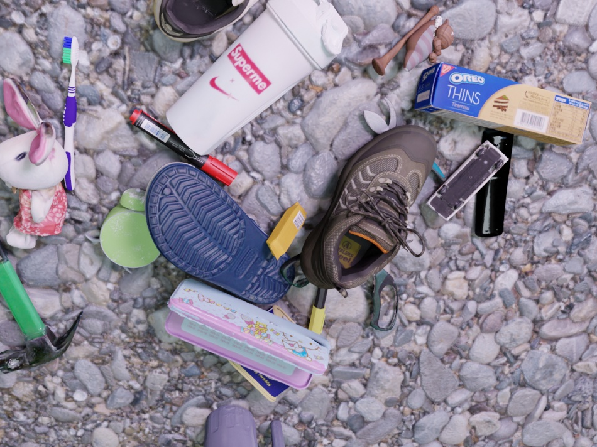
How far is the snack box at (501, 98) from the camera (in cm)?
71.1
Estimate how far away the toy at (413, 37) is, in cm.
68.6
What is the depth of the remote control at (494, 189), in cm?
77.8
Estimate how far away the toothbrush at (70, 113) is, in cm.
69.0
